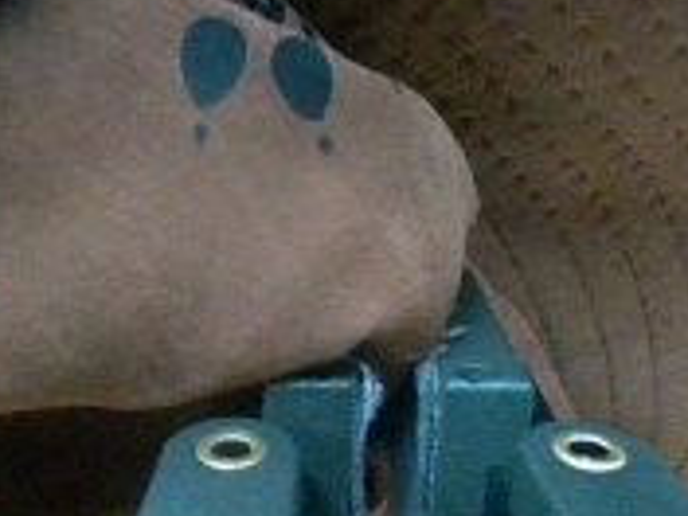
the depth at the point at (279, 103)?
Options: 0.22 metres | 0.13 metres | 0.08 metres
0.08 metres

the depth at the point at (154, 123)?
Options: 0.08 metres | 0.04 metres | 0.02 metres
0.08 metres

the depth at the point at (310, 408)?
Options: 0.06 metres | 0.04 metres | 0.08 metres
0.08 metres

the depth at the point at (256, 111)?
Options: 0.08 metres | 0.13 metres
0.08 metres

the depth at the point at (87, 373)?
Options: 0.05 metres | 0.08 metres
0.08 metres

